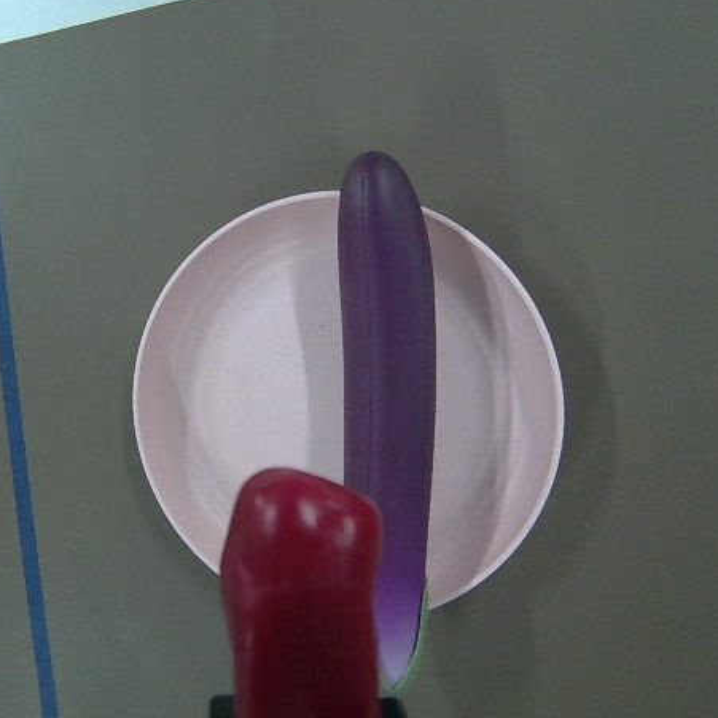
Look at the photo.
Q: Is the eggplant at 387,284's width under 0.077 metres? True or false?
A: true
Q: I'd like the distance from the camera to the eggplant at 387,284. (Unit: m) Answer in a sentence.
A: I'd estimate 0.304 metres.
Q: What is the maximum extent of the eggplant at 387,284 in m? Tell me briefly.
A: 0.223 metres.
